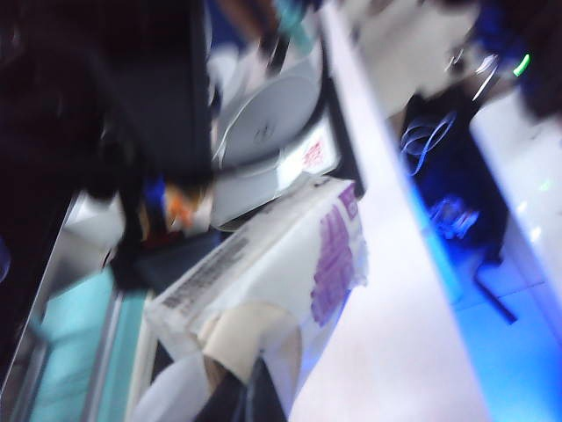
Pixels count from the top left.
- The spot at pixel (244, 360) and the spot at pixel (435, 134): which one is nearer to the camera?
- The spot at pixel (244, 360)
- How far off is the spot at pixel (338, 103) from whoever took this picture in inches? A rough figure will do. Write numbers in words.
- Twenty-six inches
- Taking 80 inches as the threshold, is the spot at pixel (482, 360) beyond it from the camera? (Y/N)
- N
